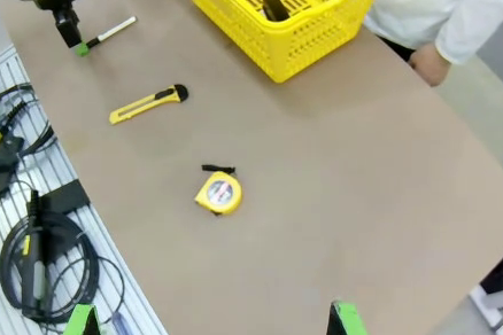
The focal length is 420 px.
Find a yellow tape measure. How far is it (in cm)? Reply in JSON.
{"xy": [222, 194], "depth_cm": 61.7}
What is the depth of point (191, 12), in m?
0.788
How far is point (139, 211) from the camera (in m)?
0.650
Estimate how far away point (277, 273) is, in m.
0.585
